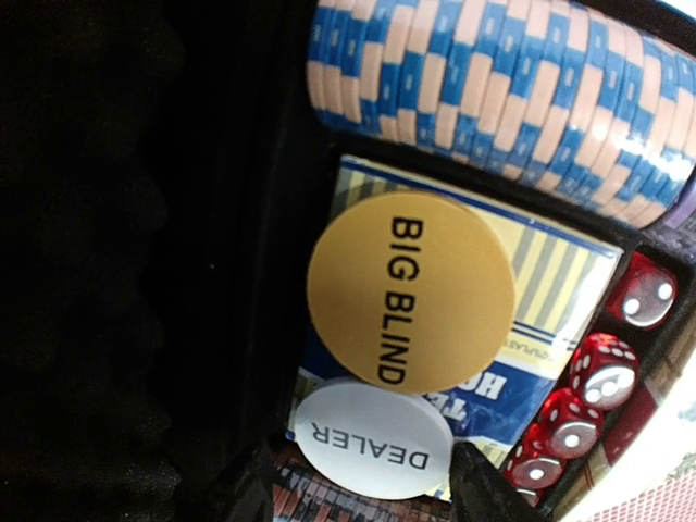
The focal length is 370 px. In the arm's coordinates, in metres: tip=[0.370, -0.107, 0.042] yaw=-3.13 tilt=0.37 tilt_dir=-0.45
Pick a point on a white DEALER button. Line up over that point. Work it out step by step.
White DEALER button: pixel (372, 440)
Spot straight below the gripper: (365, 454)
Offset right in the image ≈ 0.002 m
Offset up in the image ≈ 0.006 m
Image right, in the arm's axes = (cos(yaw), sin(yaw)) = (cos(-3.13), sin(-3.13)) = (-1.000, -0.012)
Image up, in the arm's axes = (-sin(yaw), cos(yaw)) = (0.012, -1.000)
Move = offset right * image right + offset up * image up = 0.002 * (-1.000, -0.012) + 0.006 * (0.012, -1.000) = (-0.002, -0.006) m
New position = tip + move = (0.370, -0.107) + (-0.002, -0.006) = (0.368, -0.113) m
Distance to move = sqrt((-0.002)^2 + (-0.006)^2) = 0.006 m
Lined up already (within 0.02 m)? 0.006 < 0.02, so yes
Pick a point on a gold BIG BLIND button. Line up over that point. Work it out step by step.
Gold BIG BLIND button: pixel (409, 291)
Spot straight below the gripper: (365, 454)
Offset right in the image ≈ 0.011 m
Offset up in the image ≈ 0.052 m
Image right, in the arm's axes = (cos(yaw), sin(yaw)) = (cos(-3.13), sin(-3.13)) = (-1.000, -0.012)
Image up, in the arm's axes = (-sin(yaw), cos(yaw)) = (0.012, -1.000)
Move = offset right * image right + offset up * image up = 0.011 * (-1.000, -0.012) + 0.052 * (0.012, -1.000) = (-0.010, -0.052) m
New position = tip + move = (0.370, -0.107) + (-0.010, -0.052) = (0.360, -0.159) m
Distance to move = sqrt((-0.010)^2 + (-0.052)^2) = 0.053 m
Lined up already (within 0.02 m)? 0.053 >= 0.02, so no
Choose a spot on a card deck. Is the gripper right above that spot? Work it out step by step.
Card deck: pixel (549, 315)
Spot straight below the gripper: (365, 454)
Offset right in the image ≈ 0.042 m
Offset up in the image ≈ 0.048 m
Image right, in the arm's axes = (cos(yaw), sin(yaw)) = (cos(-3.13), sin(-3.13)) = (-1.000, -0.012)
Image up, in the arm's axes = (-sin(yaw), cos(yaw)) = (0.012, -1.000)
Move = offset right * image right + offset up * image up = 0.042 * (-1.000, -0.012) + 0.048 * (0.012, -1.000) = (-0.041, -0.049) m
New position = tip + move = (0.370, -0.107) + (-0.041, -0.049) = (0.329, -0.156) m
Distance to move = sqrt((-0.041)^2 + (-0.049)^2) = 0.064 m
Lined up (within 0.02 m)? 0.064 >= 0.02, so no
